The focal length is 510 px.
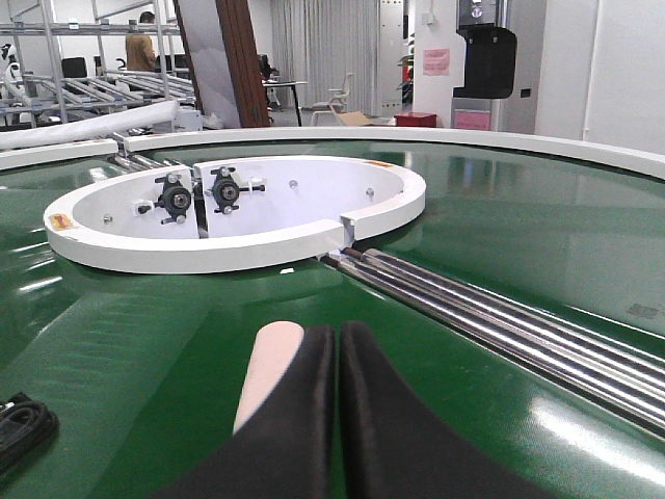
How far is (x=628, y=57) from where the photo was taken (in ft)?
9.786

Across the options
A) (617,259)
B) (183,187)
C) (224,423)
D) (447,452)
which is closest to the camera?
(447,452)

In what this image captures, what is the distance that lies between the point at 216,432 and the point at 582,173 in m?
0.999

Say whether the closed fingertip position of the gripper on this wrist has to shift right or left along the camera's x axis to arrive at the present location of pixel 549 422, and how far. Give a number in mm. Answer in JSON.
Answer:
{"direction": "right", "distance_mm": 154}

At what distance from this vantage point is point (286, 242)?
25.55 inches

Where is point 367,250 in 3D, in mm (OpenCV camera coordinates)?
(45, 25, 707)

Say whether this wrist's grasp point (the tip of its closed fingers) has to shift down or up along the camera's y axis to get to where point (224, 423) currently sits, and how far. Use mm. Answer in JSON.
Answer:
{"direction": "down", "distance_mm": 112}

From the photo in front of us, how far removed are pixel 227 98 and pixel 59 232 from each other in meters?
1.551

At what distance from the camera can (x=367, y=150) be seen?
58.50 inches

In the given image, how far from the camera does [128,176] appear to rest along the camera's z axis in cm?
101.3

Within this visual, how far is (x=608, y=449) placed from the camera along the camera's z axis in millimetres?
345

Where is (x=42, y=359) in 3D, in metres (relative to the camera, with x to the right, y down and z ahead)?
(-0.267, 0.116, 0.472)

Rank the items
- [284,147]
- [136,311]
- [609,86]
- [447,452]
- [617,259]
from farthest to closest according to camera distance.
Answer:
[609,86] > [284,147] > [617,259] > [136,311] > [447,452]

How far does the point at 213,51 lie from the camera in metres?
2.086

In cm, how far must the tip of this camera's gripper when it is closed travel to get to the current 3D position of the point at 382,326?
39.8

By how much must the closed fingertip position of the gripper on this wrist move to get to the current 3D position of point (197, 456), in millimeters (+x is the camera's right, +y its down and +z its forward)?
(-93, 123, 230)

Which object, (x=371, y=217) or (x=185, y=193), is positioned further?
(x=185, y=193)

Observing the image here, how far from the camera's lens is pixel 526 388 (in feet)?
1.349

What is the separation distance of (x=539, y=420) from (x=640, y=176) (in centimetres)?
87.5

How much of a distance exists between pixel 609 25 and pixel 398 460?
11.764ft

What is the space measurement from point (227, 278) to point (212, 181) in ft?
1.773

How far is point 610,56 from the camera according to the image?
120.57 inches

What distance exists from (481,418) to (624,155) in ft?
3.155

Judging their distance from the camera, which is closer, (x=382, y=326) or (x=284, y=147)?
(x=382, y=326)

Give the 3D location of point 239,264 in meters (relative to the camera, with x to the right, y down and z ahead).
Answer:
(-0.117, 0.040, 0.634)

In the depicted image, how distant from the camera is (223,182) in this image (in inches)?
44.30
